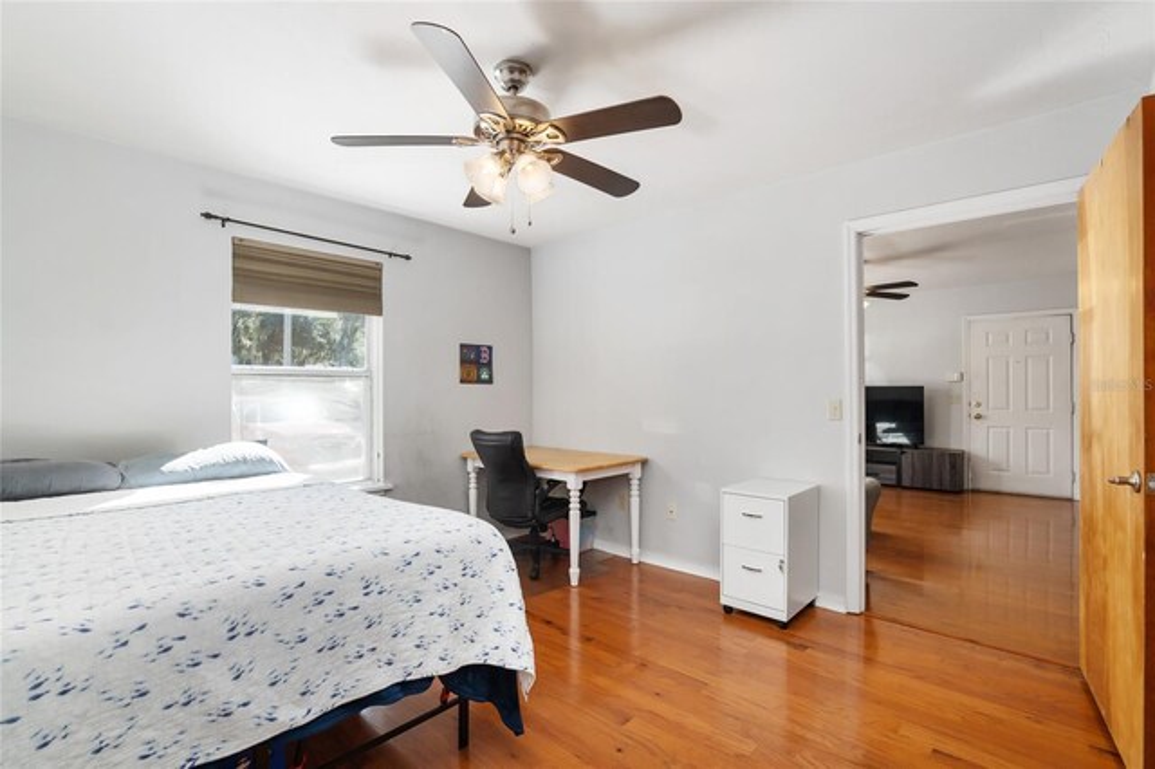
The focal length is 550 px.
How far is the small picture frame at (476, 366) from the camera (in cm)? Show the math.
Endpoints: (476, 343), (476, 385)
Real size ~ 32.5 cm
Size in the image = 385 - 343 = 42 px
Depth = focal length * real size / size in the image = 550 * 32.5 / 42 = 425.6 cm
